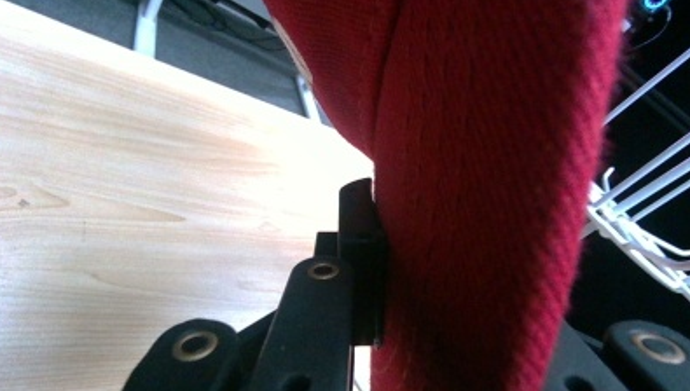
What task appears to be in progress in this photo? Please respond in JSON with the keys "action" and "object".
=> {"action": "handling with a gripper", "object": "red fabric item"}
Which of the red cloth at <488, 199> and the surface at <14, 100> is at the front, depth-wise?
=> The red cloth at <488, 199>.
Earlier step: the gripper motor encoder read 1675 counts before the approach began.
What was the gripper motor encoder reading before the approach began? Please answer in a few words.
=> 1675 counts
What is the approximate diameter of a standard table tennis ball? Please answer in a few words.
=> About 40 millimetres
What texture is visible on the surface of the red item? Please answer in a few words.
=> Fine ribbed knit or weave
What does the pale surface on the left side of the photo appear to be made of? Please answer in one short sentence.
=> It appears to be made of light-coloured wood or a wood-effect laminate.
